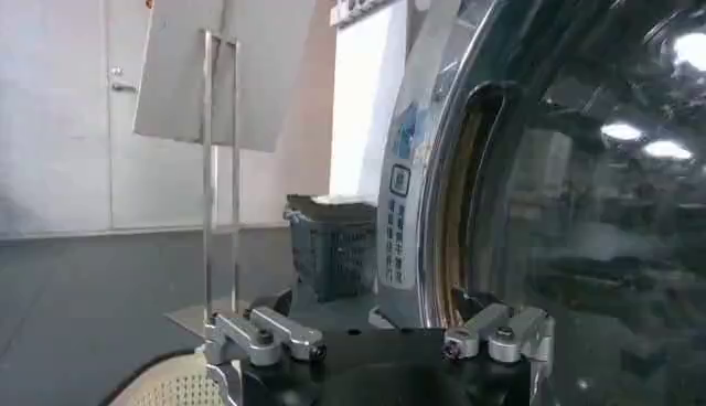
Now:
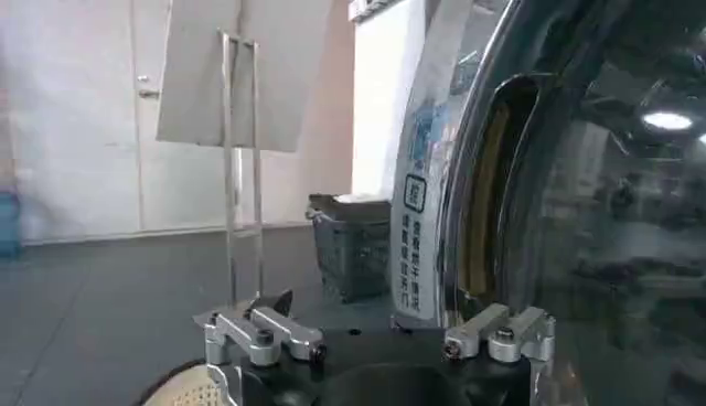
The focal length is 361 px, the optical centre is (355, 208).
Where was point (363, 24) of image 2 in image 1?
[344, 30]
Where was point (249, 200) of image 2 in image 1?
[227, 199]
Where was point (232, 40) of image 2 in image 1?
[215, 38]
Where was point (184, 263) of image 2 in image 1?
[157, 261]
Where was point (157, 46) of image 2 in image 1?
[133, 40]
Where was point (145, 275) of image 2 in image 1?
[115, 273]
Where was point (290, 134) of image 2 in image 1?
[270, 133]
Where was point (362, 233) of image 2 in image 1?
[338, 233]
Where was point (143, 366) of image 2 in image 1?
[115, 363]
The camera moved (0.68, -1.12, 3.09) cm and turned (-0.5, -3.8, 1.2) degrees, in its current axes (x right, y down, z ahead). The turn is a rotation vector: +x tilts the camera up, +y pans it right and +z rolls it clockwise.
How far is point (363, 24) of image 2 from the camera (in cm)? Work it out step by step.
In image 1: (344, 30)
Lens distortion: small
Without the rotation = (344, 30) rotated by (0.5, 3.8, -1.2) degrees = (364, 26)
Disparity in y = 26 - 24 = 2 px, too small to triangulate
Estimated depth ≈ 181.8 cm
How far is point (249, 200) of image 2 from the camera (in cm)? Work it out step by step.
In image 1: (227, 199)
Lens distortion: small
Without the rotation = (227, 199) rotated by (0.5, 3.8, -1.2) degrees = (253, 198)
Disparity in x = 253 - 249 = 4 px, too small to triangulate
Estimated depth ≈ 294.2 cm
